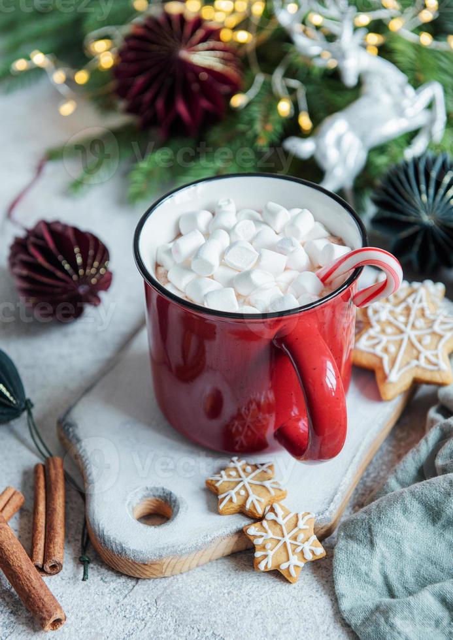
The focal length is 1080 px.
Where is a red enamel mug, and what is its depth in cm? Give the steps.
Location: (251, 350)
Endpoints: (224, 176), (271, 450)
Span in the image = sqrt((271 - 224)^2 + (450 - 176)^2) = 278 px
Physical span ≈ 10.7 cm
Depth = focal length * physical span / span in the image = 1080 * 10.7 / 278 = 41.6 cm
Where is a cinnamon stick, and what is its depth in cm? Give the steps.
Location: (54, 516)
Endpoints: (53, 573), (55, 457)
Span in the image = sqrt((55 - 53)^2 + (573 - 457)^2) = 116 px
Physical span ≈ 4.6 cm
Depth = focal length * physical span / span in the image = 1080 * 4.6 / 116 = 42.8 cm
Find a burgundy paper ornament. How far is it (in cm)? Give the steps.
Location: (176, 73)
Endpoints: (121, 46), (226, 96)
Span in the image = sqrt((226 - 121)^2 + (96 - 46)^2) = 116 px
Physical span ≈ 6.4 cm
Depth = focal length * physical span / span in the image = 1080 * 6.4 / 116 = 59.6 cm
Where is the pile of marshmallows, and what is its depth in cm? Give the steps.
Location: (248, 258)
Endpoints: (156, 261), (350, 251)
Span in the image = sqrt((350 - 156)^2 + (261 - 251)^2) = 194 px
Physical span ≈ 7.5 cm
Depth = focal length * physical span / span in the image = 1080 * 7.5 / 194 = 41.8 cm
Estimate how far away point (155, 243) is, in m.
0.43
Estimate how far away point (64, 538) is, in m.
0.42
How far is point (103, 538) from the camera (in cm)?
40.6
